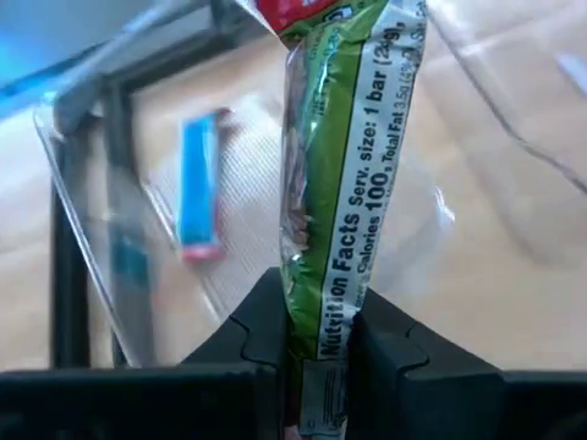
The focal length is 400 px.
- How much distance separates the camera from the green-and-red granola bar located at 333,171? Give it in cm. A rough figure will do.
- Close to 6 centimeters.
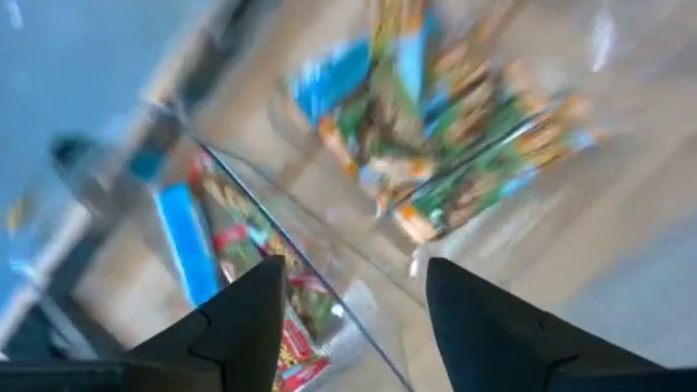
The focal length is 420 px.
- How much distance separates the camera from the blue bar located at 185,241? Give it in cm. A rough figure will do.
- Close to 32 centimeters.
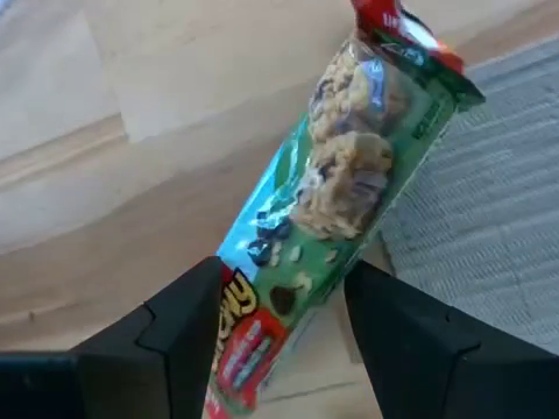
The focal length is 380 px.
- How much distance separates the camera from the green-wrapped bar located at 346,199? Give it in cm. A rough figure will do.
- Close to 9 centimeters.
